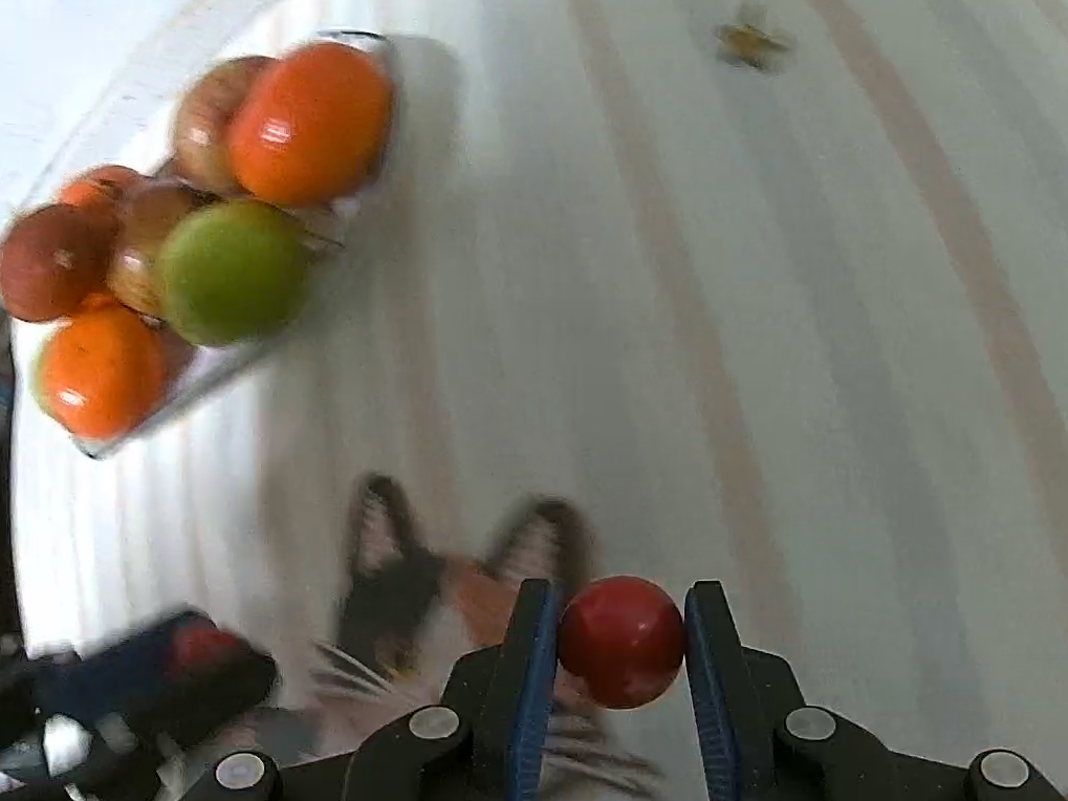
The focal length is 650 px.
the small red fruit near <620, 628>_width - 25 millimeters
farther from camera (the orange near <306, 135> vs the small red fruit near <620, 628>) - the orange
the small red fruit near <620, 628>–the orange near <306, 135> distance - 184 millimeters
